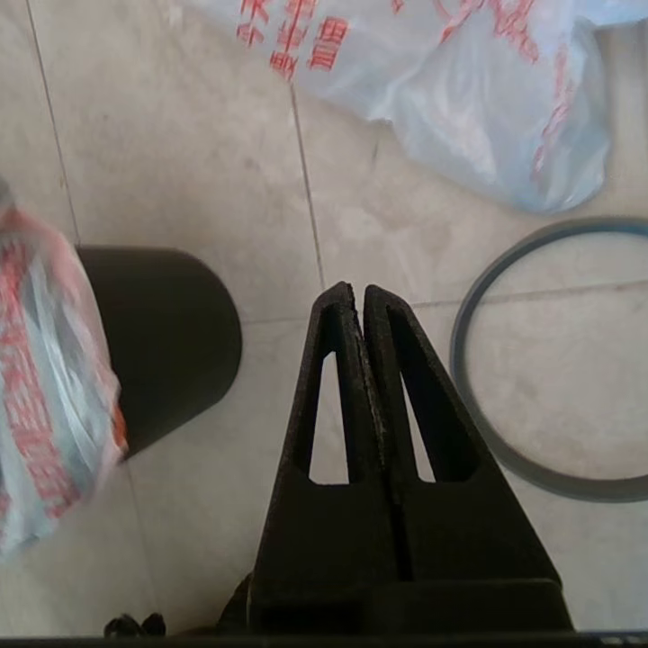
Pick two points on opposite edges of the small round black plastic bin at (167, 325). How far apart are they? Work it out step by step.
Real size ≈ 17.1 cm
Endpoints: (149, 249), (191, 418)
Size in the image = √((191 − 149)² + (418 − 249)²) = 174 px
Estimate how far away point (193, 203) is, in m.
0.622
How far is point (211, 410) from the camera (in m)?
0.674
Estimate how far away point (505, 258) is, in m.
0.514
